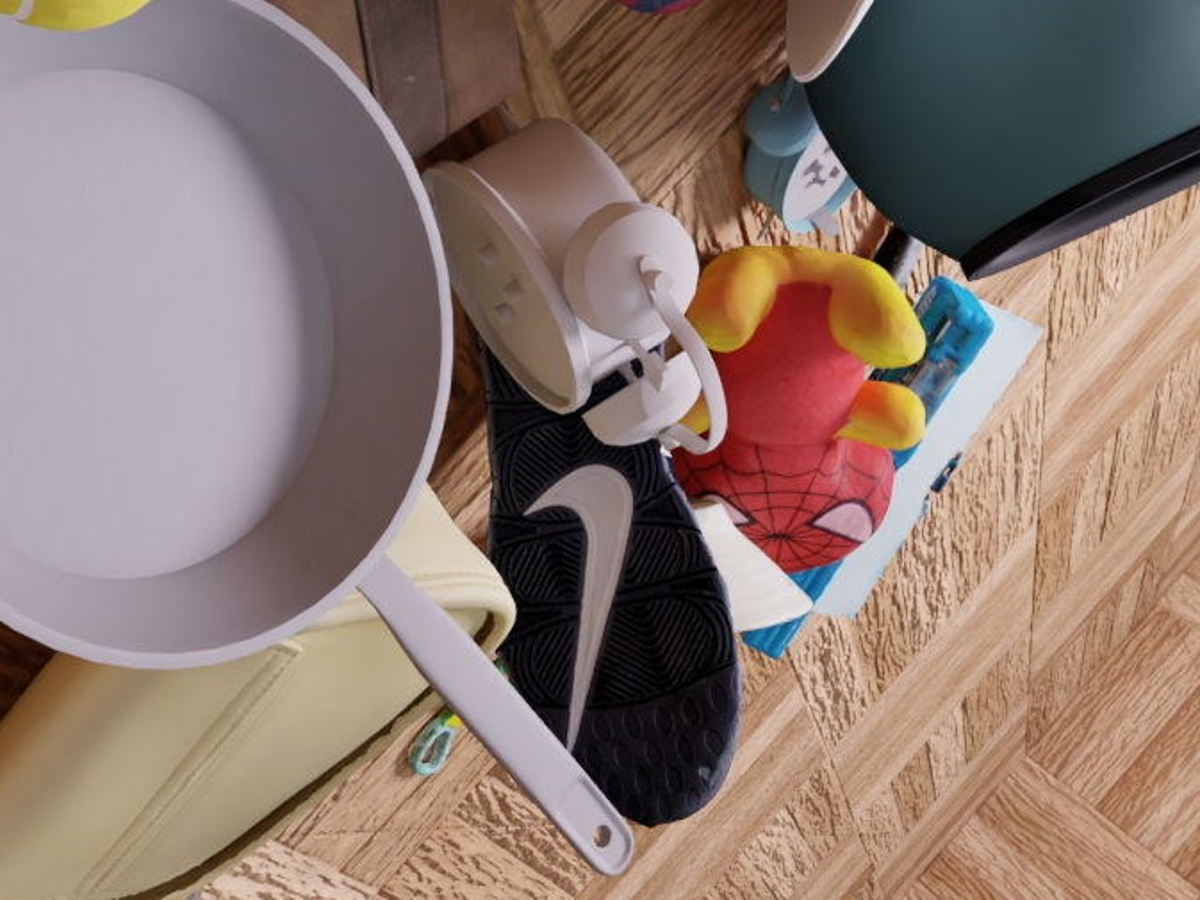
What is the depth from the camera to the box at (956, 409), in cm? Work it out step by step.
Edges: (976, 295), (779, 659)
Physical size across the view ≈ 26.2 cm
Size in pixels = √((976 − 779)² + (659 − 295)²) = 414 px
Focal length ≈ 1640 px
Distance = focal length × physical size / size in pixels = 1640 × 26.2 / 414 = 103.8 cm
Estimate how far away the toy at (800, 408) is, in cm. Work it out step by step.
Edges: (793, 245), (793, 573)
Physical size across the view ≈ 17.9 cm
Size in pixels = 573 − 245 = 328 px
Distance = focal length × physical size / size in pixels = 1640 × 17.9 / 328 = 89.5 cm
